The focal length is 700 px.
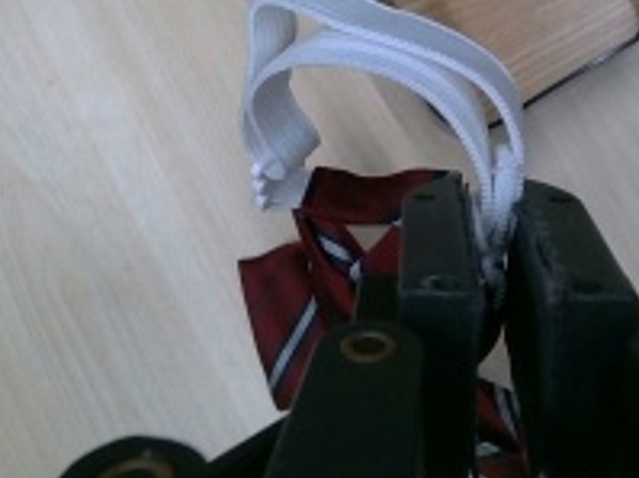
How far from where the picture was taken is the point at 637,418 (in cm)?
6.5

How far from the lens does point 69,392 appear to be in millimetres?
298

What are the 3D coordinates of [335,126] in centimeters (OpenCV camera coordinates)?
(0.7, -4.5, 28.0)

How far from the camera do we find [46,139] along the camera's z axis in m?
0.30

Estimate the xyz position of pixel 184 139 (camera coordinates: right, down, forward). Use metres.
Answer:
(-0.053, -0.040, 0.288)

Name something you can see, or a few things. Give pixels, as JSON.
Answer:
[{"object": "white elastic strap", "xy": [380, 40]}]

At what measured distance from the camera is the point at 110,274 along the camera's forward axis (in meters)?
0.29

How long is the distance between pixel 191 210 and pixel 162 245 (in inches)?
0.71

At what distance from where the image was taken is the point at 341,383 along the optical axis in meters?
0.07

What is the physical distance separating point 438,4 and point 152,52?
0.384 ft

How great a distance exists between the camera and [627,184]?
0.864ft

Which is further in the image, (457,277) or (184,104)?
(184,104)

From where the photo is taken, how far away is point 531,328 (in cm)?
8.2

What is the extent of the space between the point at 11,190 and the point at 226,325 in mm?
103

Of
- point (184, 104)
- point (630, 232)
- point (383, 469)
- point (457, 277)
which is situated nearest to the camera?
point (383, 469)

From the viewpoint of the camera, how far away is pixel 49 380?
0.30 metres

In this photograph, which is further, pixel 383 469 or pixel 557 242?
pixel 557 242

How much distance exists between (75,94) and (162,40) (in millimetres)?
41
